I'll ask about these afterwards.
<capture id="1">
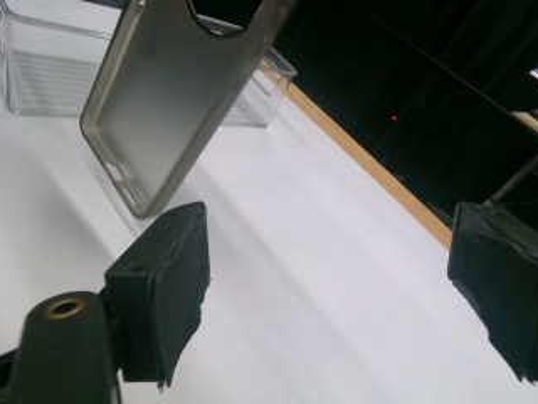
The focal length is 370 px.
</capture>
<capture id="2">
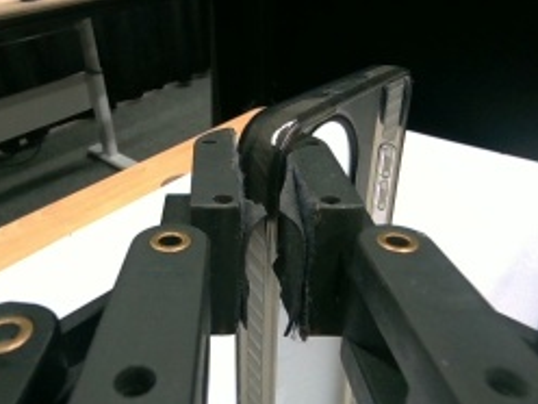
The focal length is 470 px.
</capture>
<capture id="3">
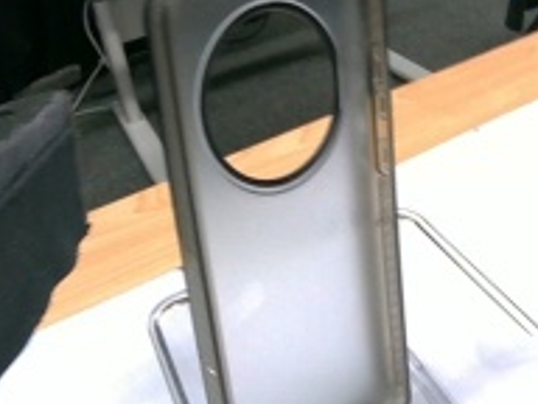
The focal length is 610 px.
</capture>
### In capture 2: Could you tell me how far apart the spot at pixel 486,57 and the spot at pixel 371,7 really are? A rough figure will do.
34 centimeters

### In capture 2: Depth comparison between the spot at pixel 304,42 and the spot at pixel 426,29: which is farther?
the spot at pixel 304,42

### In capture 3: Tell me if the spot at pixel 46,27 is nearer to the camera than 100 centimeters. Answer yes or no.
no

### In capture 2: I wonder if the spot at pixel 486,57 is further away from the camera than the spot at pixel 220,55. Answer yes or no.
no

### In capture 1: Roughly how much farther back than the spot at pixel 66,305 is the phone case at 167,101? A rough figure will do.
13 centimeters

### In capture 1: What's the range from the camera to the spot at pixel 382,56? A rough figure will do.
143 centimeters

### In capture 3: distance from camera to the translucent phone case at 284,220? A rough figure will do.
19 centimeters

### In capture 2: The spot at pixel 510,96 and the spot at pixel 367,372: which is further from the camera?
the spot at pixel 510,96

